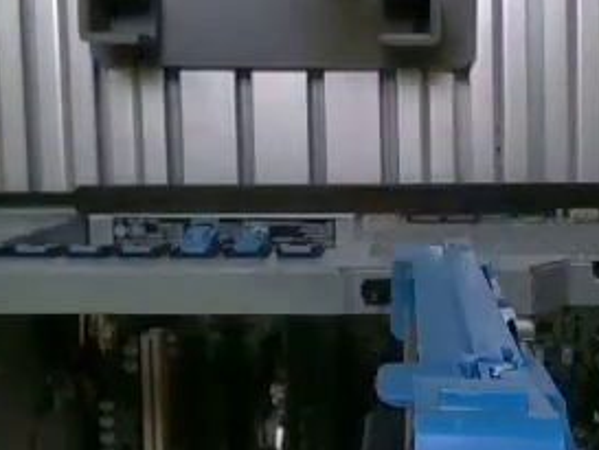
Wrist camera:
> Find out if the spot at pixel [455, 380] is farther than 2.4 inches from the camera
yes
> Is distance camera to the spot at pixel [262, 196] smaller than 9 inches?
no
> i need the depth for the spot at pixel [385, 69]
around 18.0 inches
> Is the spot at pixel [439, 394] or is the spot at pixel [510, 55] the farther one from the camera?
the spot at pixel [510, 55]
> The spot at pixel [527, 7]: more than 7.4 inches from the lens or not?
yes
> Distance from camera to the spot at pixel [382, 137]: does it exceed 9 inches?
yes
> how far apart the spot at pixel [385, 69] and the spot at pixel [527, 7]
around 3.3 inches
